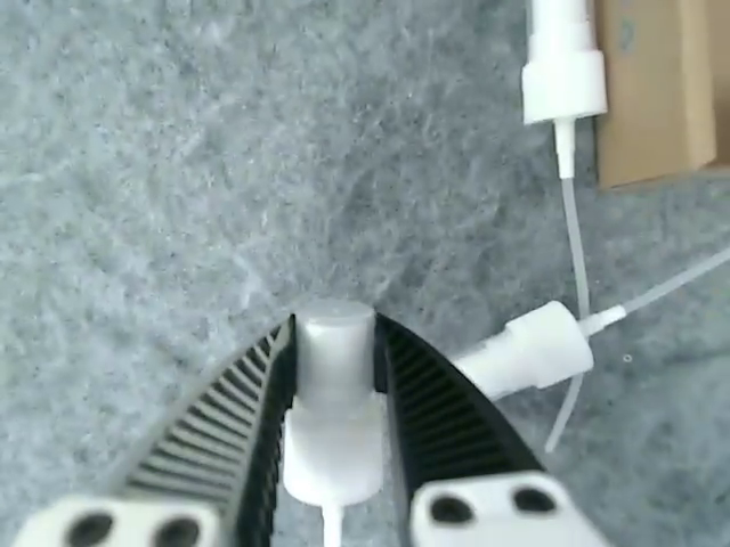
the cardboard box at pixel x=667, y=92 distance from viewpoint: 12 centimetres
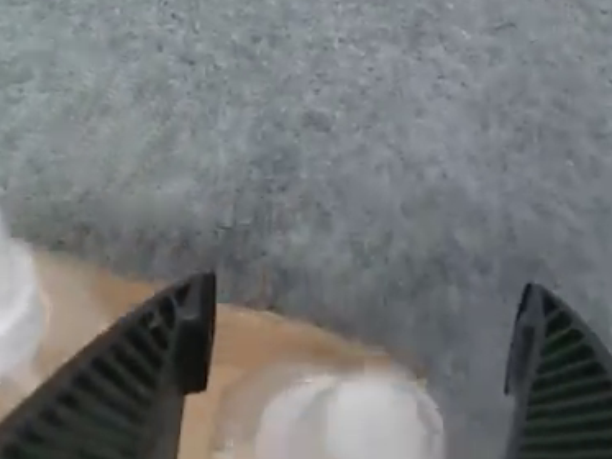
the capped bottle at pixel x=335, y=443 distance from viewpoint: 13 centimetres
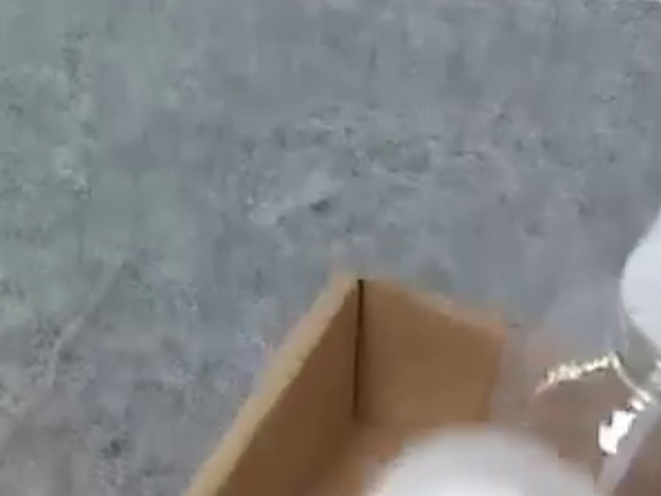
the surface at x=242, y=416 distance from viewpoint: 18 centimetres
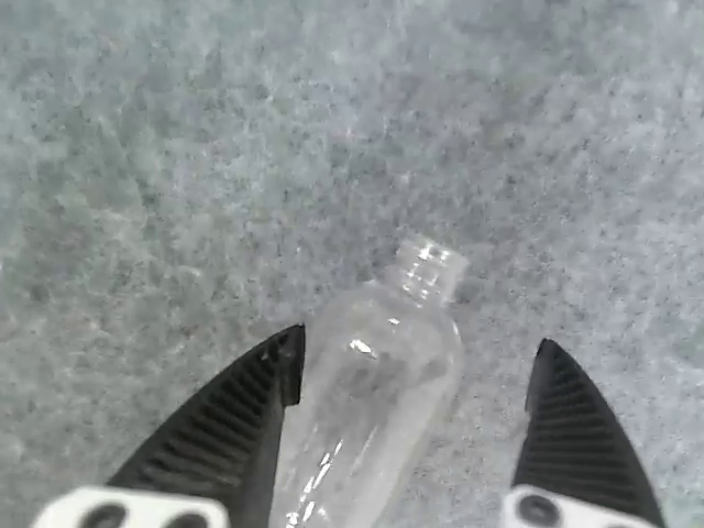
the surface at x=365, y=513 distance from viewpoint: 17 centimetres
